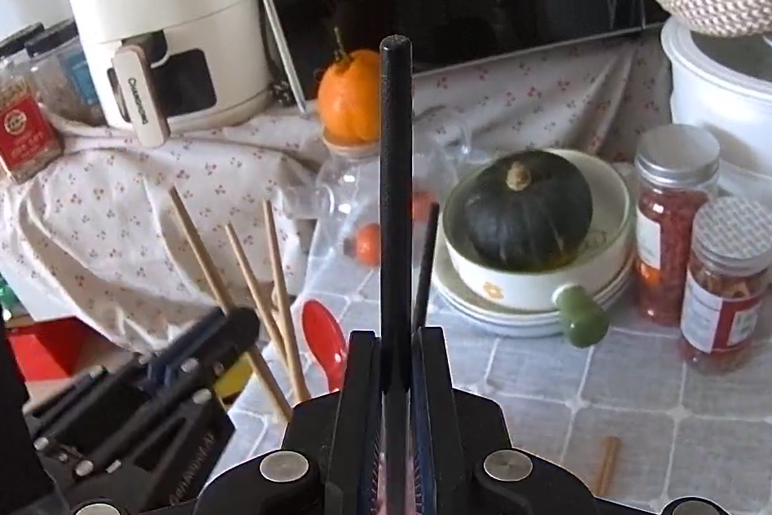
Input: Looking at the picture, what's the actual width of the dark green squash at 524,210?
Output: 103 mm
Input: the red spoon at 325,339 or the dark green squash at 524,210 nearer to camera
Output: The red spoon
